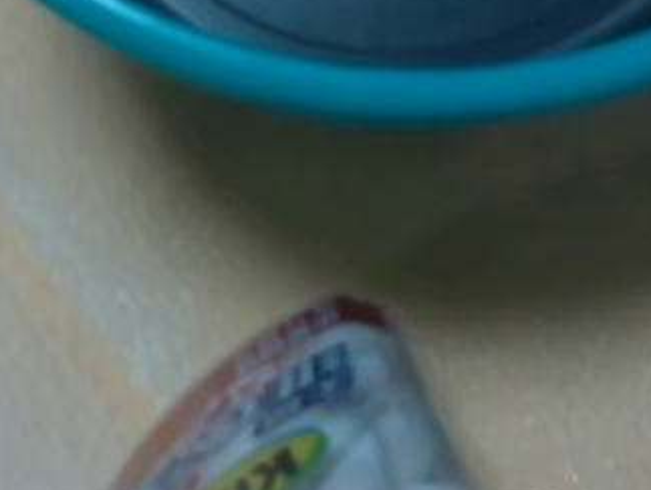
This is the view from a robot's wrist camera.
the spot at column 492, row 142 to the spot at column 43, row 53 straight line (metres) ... 0.059
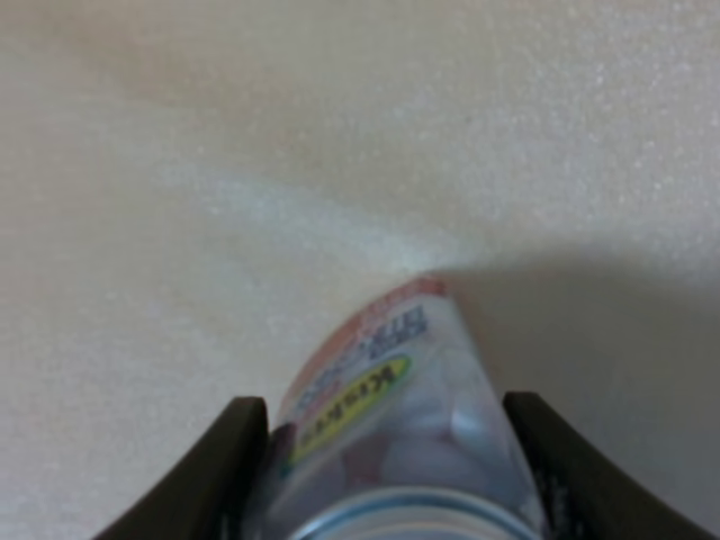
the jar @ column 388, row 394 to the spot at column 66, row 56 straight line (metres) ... 0.099
